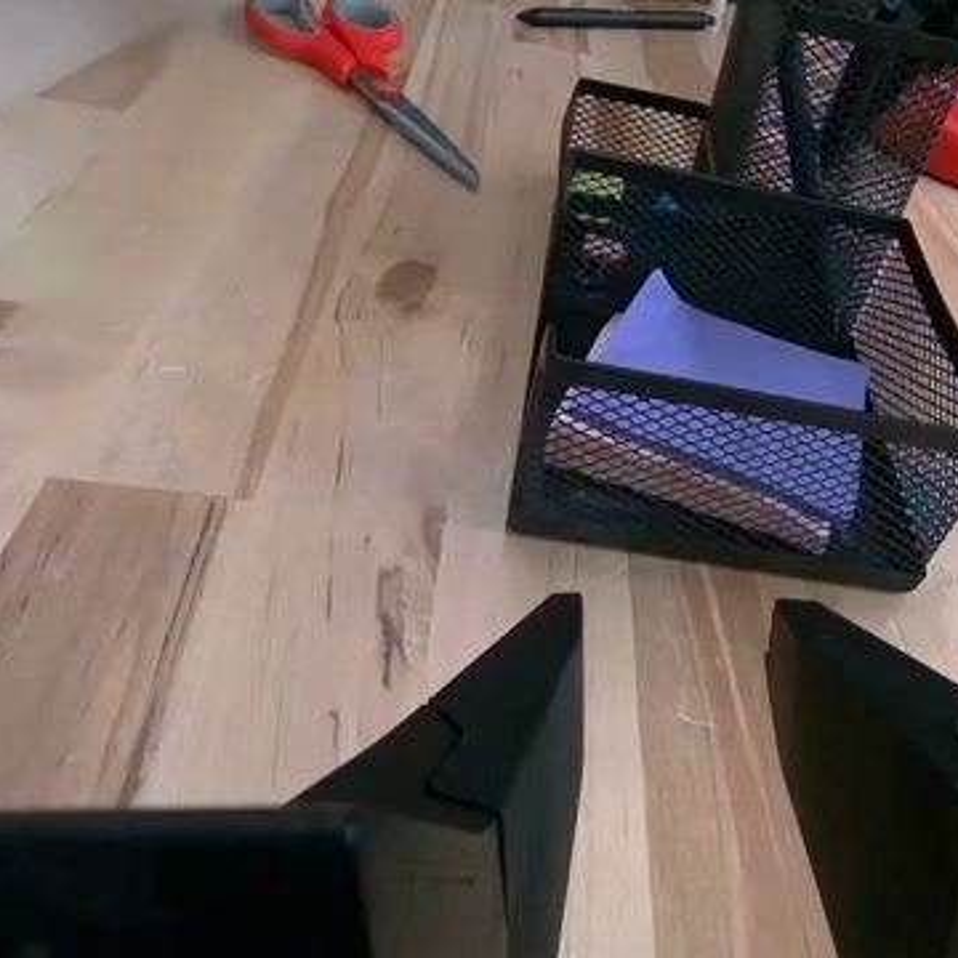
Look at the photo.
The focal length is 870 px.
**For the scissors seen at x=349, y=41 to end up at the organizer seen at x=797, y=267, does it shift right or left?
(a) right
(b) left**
a

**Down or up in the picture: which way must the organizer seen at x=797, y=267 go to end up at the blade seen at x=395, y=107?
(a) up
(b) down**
a

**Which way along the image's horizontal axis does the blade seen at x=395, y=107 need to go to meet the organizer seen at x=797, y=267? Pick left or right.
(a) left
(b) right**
b

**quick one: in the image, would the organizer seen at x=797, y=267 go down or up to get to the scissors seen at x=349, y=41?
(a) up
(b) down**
a

